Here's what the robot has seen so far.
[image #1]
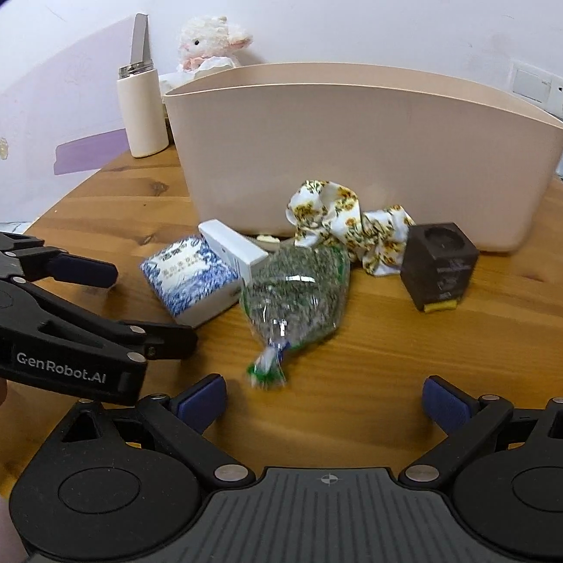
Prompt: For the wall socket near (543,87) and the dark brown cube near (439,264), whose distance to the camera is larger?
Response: wall socket

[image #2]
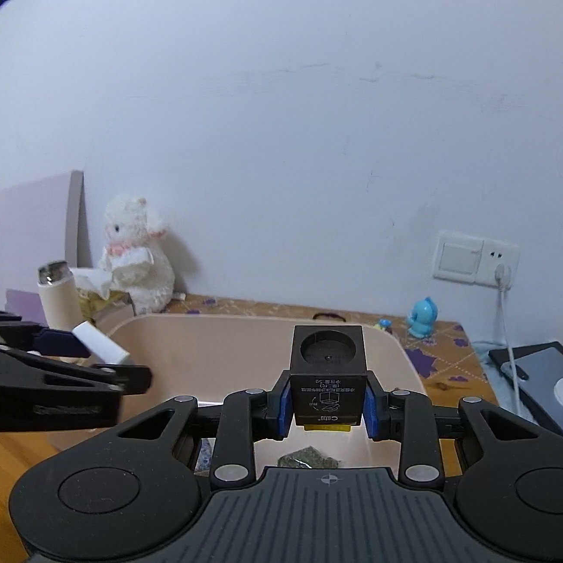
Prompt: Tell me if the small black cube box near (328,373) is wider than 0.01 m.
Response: Yes

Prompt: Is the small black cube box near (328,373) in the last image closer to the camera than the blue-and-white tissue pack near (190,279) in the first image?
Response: Yes

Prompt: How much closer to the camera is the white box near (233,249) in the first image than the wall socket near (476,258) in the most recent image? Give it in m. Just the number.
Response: 0.373

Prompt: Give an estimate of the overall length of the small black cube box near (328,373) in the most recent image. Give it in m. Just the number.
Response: 0.041

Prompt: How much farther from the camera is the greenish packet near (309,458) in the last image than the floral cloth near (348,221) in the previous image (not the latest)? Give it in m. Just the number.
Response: 0.099

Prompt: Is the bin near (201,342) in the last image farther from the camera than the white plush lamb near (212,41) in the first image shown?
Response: No

